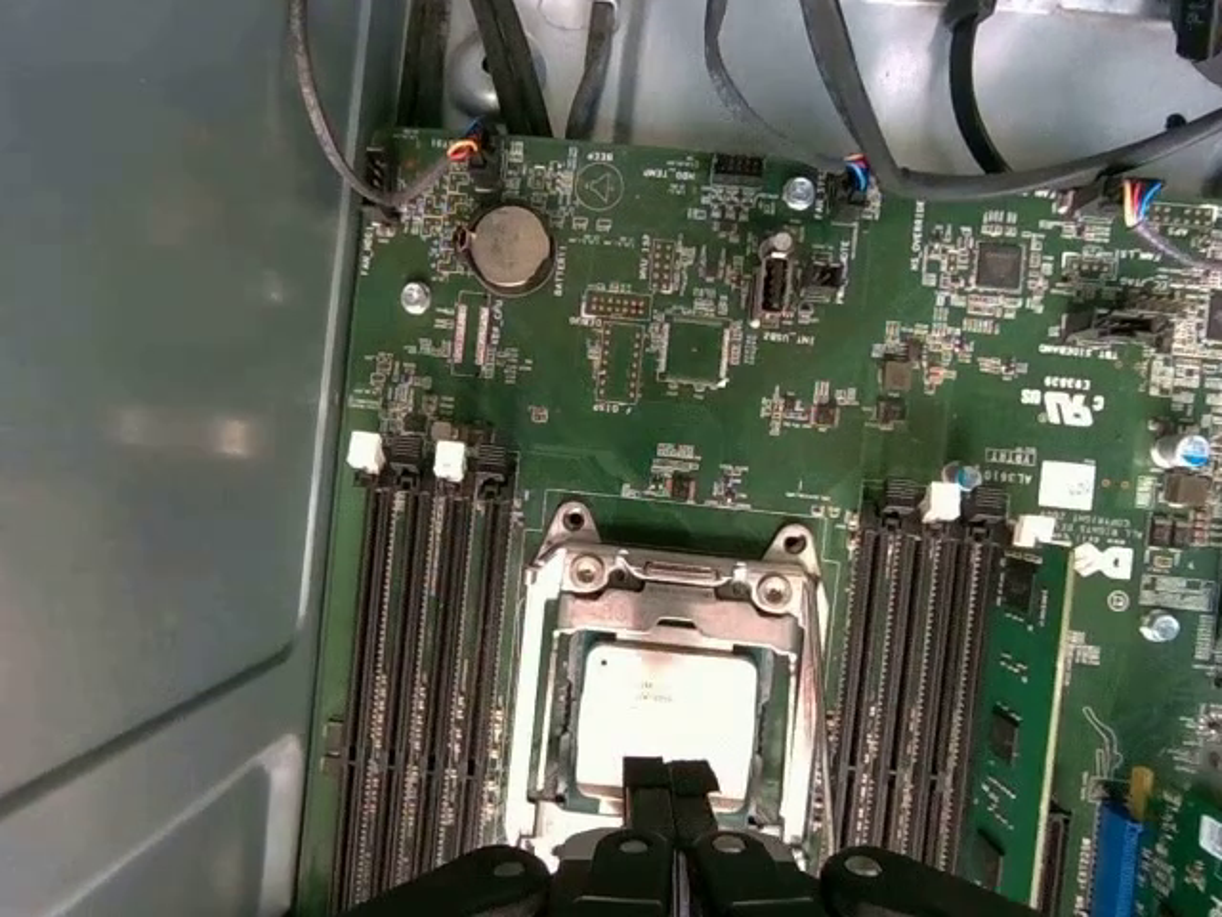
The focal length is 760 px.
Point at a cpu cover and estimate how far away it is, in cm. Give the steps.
Location: (671, 597)
Edge pixels: (516, 674), (821, 674)
Size in pixels = 821 − 516 = 305 px
Real size ≈ 7.7 cm
Distance from the camera = focal length × real size ÷ size in pixels = 760 × 7.7 ÷ 305 = 19.2 cm
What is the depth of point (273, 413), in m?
0.17
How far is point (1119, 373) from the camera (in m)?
0.19
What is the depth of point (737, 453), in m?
0.19
